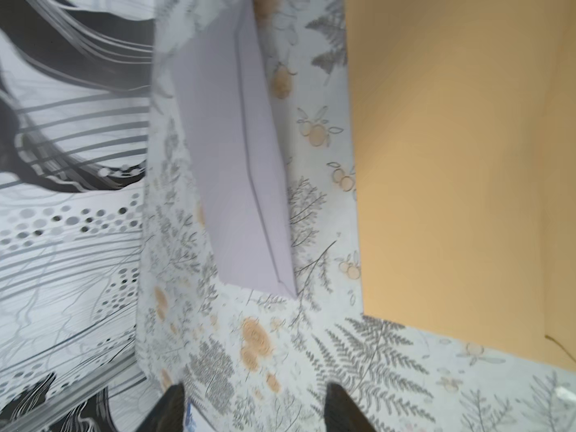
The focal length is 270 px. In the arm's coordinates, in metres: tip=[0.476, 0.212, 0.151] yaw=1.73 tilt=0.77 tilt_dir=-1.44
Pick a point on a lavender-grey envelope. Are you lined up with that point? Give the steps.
Lavender-grey envelope: at (238, 169)
Where the gripper would land if lowered straight down: (394, 263)
Gap right in the image ~ -0.141 m
Gap up in the image ~ 0.037 m
Image right, in the arm's axes = (cos(yaw), sin(yaw)) = (cos(1.73), sin(1.73)) = (-0.159, 0.987)
Image up, in the arm's axes = (-sin(yaw), cos(yaw)) = (-0.987, -0.159)
Move = gap right * image right + gap up * image up = -0.141 * (-0.159, 0.987) + 0.037 * (-0.987, -0.159) = (-0.014, -0.145) m
Goal = tip + move = (0.476, 0.212) + (-0.014, -0.145) = (0.462, 0.067) m
Length of the move = sqrt((-0.014)**2 + (-0.145)**2) = 0.146 m
Lined up (within 0.02 m)? 0.146 >= 0.02, so no
